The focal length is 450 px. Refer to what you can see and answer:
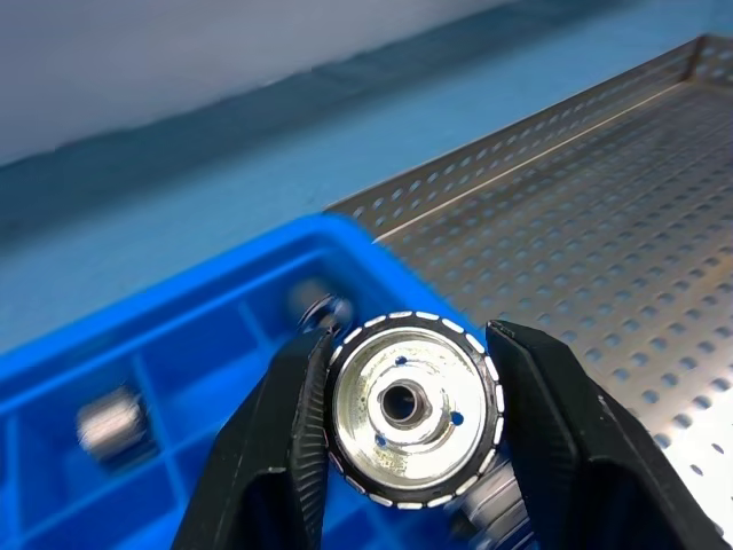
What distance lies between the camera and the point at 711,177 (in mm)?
363

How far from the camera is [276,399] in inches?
2.96

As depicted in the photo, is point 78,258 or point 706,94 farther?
point 706,94

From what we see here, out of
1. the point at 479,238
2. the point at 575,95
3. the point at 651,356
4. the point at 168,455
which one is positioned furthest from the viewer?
the point at 575,95

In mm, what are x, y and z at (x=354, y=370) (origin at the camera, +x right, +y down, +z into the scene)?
(-3, 19, 92)

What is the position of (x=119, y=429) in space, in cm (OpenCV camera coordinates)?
(-11.5, 7.0, 20.7)

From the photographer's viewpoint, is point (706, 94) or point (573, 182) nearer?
point (573, 182)

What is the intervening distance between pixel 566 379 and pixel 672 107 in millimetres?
497

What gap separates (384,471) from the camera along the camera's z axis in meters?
0.085

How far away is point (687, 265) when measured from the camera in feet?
0.973

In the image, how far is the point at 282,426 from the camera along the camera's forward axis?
0.069 metres

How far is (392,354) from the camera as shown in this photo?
9.3 cm

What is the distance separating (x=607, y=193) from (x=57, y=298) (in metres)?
0.432

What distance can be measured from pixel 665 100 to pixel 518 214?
25.4 centimetres

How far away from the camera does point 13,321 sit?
1.035ft

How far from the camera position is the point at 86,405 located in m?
0.214

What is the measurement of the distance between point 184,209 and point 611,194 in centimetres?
36.2

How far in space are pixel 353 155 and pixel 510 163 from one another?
0.490 feet

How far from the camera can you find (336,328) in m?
0.246

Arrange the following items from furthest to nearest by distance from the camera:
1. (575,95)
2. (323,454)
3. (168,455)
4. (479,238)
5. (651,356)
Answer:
(575,95) > (479,238) > (651,356) > (168,455) > (323,454)

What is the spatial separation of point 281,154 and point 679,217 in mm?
354

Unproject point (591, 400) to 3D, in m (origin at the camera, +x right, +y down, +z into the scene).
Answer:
(0.035, 0.019, 0.070)

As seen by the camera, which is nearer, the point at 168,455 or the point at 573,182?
the point at 168,455
